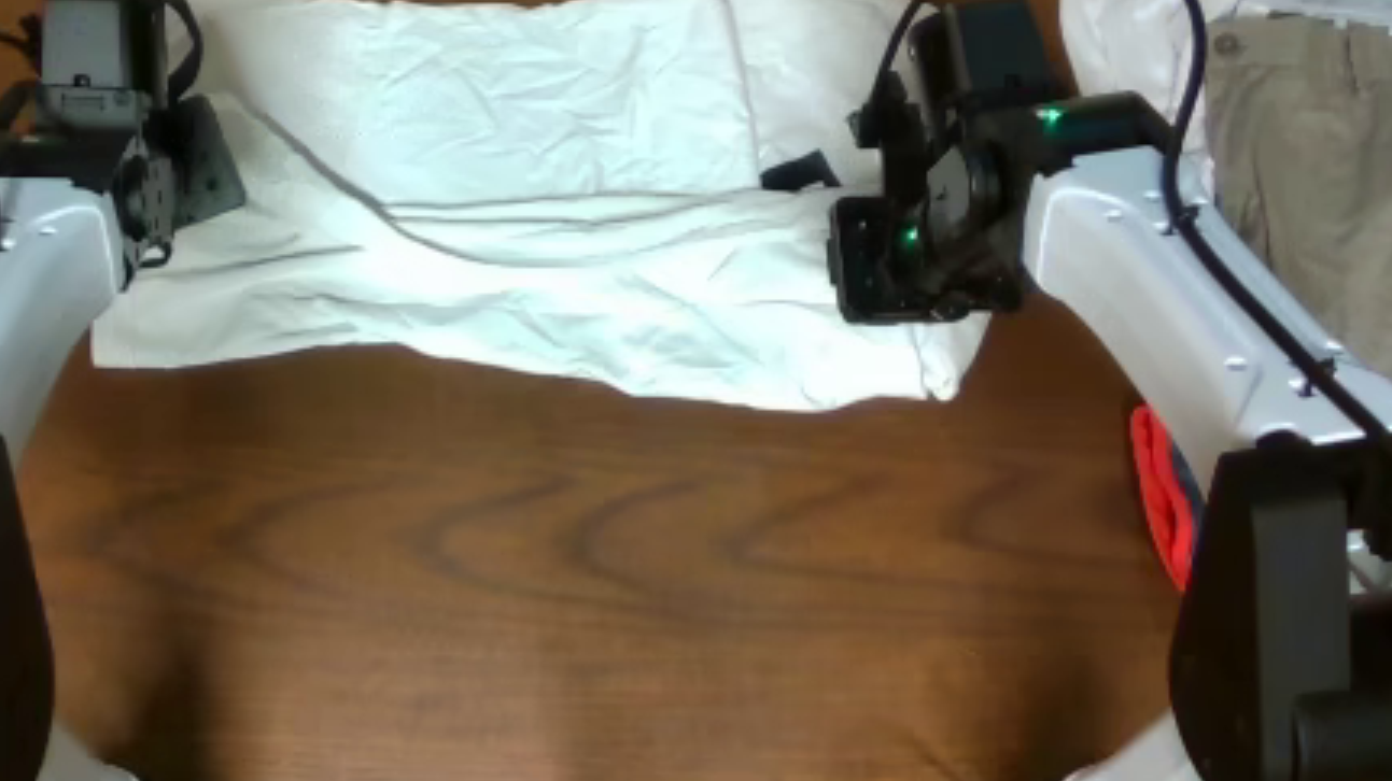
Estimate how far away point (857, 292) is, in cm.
78.8
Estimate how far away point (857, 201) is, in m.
0.798
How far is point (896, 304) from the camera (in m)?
0.790
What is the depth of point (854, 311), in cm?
79.8
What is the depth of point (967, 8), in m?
0.695
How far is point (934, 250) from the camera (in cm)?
75.1
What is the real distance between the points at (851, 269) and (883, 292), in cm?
2.1
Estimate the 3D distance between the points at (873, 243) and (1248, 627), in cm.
36.5
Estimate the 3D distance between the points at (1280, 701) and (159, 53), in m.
0.546
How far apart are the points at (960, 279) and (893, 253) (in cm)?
4.5
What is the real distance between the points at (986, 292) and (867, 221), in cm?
7.6
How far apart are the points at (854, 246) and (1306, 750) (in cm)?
38.1
